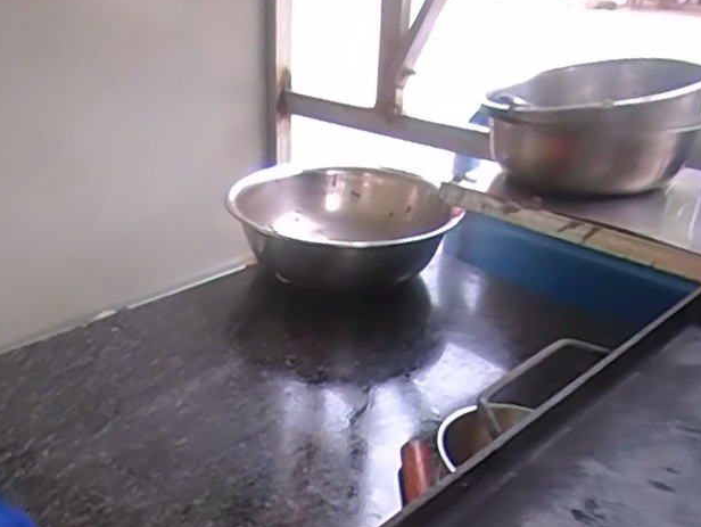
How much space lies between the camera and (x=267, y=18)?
128.5 cm

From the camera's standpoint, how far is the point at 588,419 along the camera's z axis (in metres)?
0.495

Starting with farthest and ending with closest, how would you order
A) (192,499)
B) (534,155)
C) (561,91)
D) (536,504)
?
(561,91)
(534,155)
(192,499)
(536,504)

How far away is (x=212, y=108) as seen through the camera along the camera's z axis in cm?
136.3

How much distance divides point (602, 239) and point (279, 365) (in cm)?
39.8

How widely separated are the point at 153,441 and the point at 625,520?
0.479 metres

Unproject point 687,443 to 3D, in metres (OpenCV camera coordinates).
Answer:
(0.228, 0.122, 0.489)

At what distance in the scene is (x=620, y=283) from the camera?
1.174 m

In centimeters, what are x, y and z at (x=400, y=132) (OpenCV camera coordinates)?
(8.1, -21.9, 121.6)

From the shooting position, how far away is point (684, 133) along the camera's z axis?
76.8 centimetres

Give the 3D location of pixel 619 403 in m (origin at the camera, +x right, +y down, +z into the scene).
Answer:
(0.194, 0.102, 0.520)

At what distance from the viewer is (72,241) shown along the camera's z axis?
1518 mm

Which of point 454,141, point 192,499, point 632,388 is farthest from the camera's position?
point 454,141

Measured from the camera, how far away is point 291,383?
845mm

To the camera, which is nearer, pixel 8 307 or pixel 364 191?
pixel 364 191

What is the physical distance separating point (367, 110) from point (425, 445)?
69.5 centimetres

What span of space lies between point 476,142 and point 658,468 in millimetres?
722

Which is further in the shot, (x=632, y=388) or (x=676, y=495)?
(x=632, y=388)

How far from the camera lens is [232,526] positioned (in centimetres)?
62.4

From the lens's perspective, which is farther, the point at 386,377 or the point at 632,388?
the point at 386,377

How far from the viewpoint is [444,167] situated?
122.1cm

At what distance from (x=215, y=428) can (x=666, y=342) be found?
0.444 metres

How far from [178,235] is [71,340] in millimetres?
614
